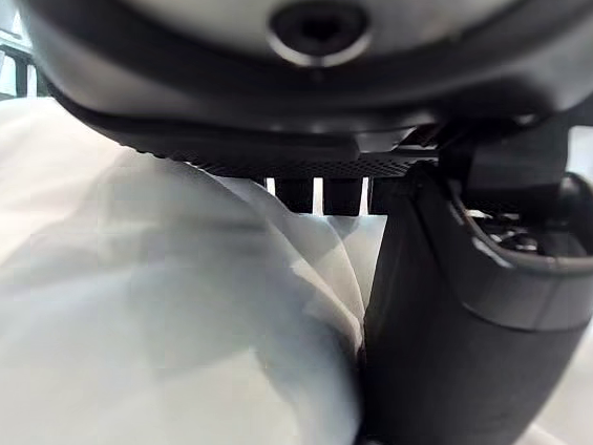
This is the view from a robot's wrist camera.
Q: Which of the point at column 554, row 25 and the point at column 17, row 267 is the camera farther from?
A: I'd go with the point at column 17, row 267.
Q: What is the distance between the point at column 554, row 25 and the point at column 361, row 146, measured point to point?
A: Around 32 mm, point to point.
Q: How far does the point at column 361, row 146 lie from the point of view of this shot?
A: Close to 62 mm.
